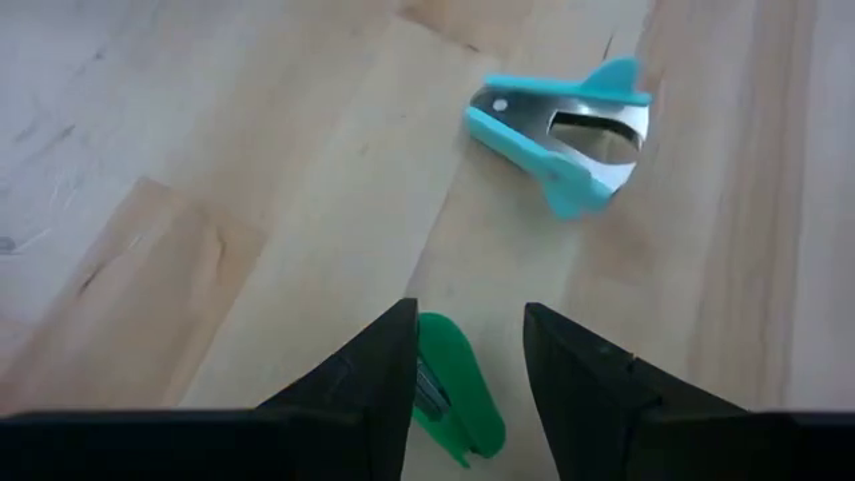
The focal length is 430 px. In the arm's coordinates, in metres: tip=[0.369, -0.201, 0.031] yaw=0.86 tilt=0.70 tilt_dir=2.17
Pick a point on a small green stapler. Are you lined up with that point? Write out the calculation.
Small green stapler: pixel (448, 388)
Where the gripper would land if it went straight down: (443, 333)
Gap right in the picture ~ 0.001 m
Gap up in the picture ~ -0.016 m
Picture right, in the arm's axes = (cos(yaw), sin(yaw)) = (cos(0.86), sin(0.86)) = (0.652, 0.758)
Picture up, in the arm's axes = (-sin(yaw), cos(yaw)) = (-0.758, 0.652)
Move = gap right * picture right + gap up * picture up = 0.001 * (0.652, 0.758) + (-0.016) * (-0.758, 0.652) = (0.013, -0.010) m
Target = tip + move = (0.369, -0.201) + (0.013, -0.010) = (0.382, -0.211) m
Distance to move = sqrt(0.013**2 + (-0.010)**2) = 0.016 m
Lined up (within 0.02 m)? 0.016 < 0.02, so yes
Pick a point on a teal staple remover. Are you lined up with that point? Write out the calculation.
Teal staple remover: pixel (568, 127)
Where the gripper would land if it went straight down: (443, 333)
Gap right in the picture ~ 0.049 m
Gap up in the picture ~ 0.079 m
Picture right, in the arm's axes = (cos(yaw), sin(yaw)) = (cos(0.86), sin(0.86)) = (0.652, 0.758)
Picture up, in the arm's axes = (-sin(yaw), cos(yaw)) = (-0.758, 0.652)
Move = gap right * picture right + gap up * picture up = 0.049 * (0.652, 0.758) + 0.079 * (-0.758, 0.652) = (-0.028, 0.089) m
Target = tip + move = (0.369, -0.201) + (-0.028, 0.089) = (0.341, -0.112) m
Distance to move = sqrt((-0.028)**2 + 0.089**2) = 0.093 m
Lined up (within 0.02 m)? 0.093 >= 0.02, so no
